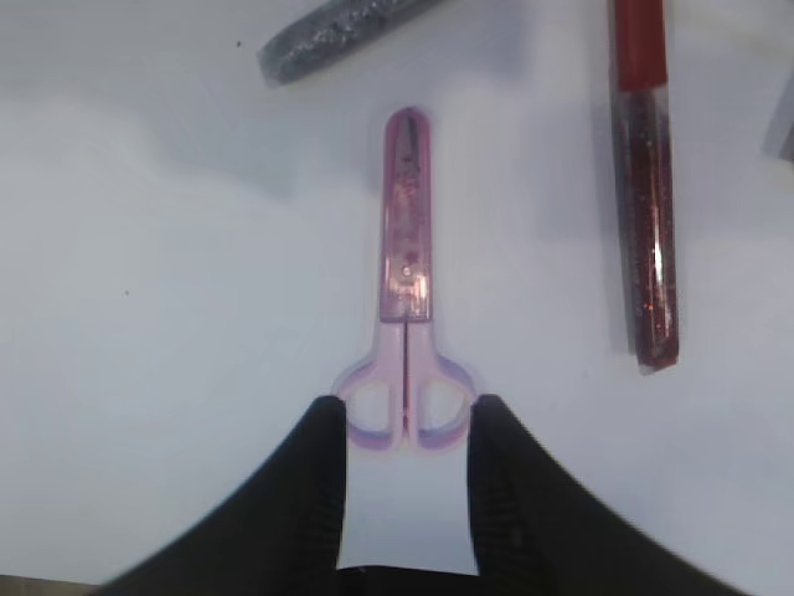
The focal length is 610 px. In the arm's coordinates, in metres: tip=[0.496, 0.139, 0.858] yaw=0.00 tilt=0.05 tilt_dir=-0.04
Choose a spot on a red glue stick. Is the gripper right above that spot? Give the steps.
Red glue stick: pixel (648, 186)
Where the gripper would land: (391, 272)
Error right in the image ≈ 0.079 m
Error up in the image ≈ 0.032 m
Image right, in the arm's axes = (cos(yaw), sin(yaw)) = (cos(0.00), sin(0.00)) = (1.000, 0.000)
Image up, in the arm's axes = (-sin(yaw), cos(yaw)) = (0.000, 1.000)
Move = error right · image right + error up · image up = 0.079 · (1.000, 0.000) + 0.032 · (0.000, 1.000) = (0.079, 0.032) m
New position = tip + move = (0.496, 0.139) + (0.079, 0.032) = (0.575, 0.171) m
Distance to move = √(0.079² + 0.032²) = 0.085 m
Lined up (within 0.02 m)? 0.085 ≥ 0.02, so no
